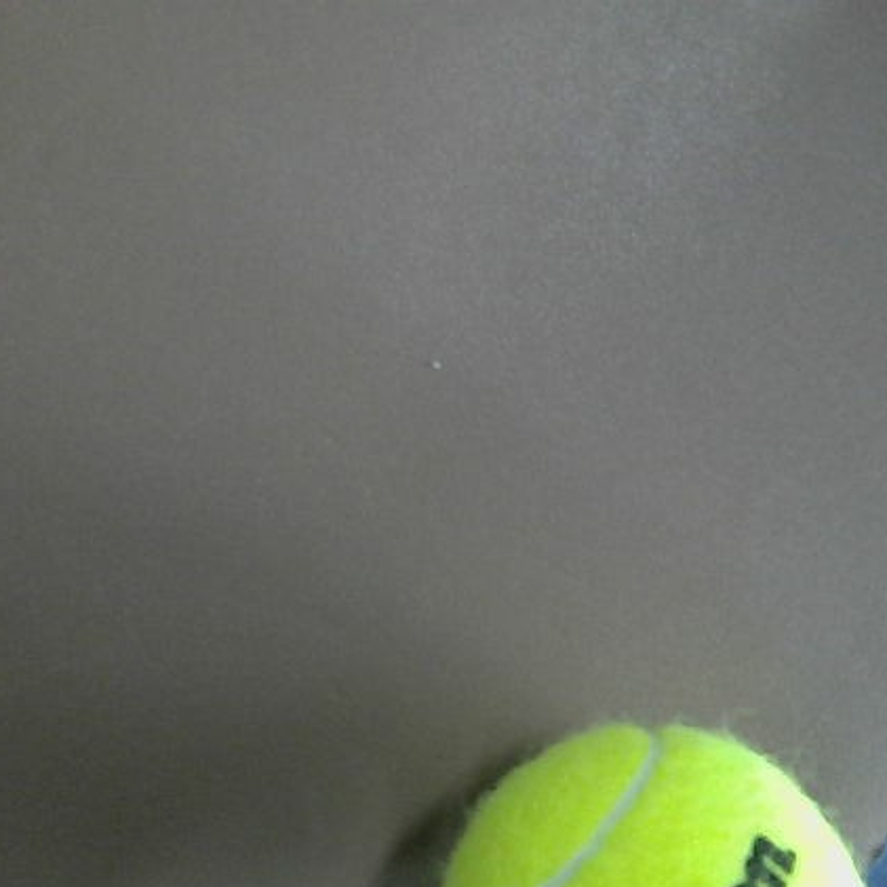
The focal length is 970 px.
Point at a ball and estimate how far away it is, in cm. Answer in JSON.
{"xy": [643, 869], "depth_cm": 13.2}
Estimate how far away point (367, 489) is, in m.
0.18
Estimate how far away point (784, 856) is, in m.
0.14
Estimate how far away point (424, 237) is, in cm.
17.7
